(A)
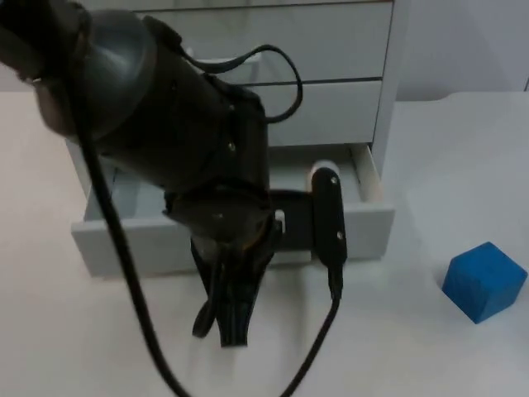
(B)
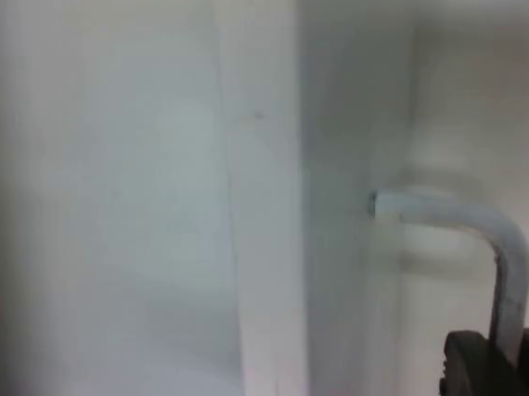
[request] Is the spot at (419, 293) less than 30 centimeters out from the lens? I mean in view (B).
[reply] yes
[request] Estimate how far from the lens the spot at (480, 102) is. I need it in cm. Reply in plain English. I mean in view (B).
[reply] Relative to the camera, the spot at (480, 102) sits at a depth of 13.9 centimeters.
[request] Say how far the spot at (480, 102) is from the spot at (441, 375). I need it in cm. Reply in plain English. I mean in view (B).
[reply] The spot at (480, 102) and the spot at (441, 375) are 8.0 centimeters apart.
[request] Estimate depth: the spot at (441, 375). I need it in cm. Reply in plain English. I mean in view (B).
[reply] From where the picture was taken, the spot at (441, 375) is about 16.6 centimeters away.
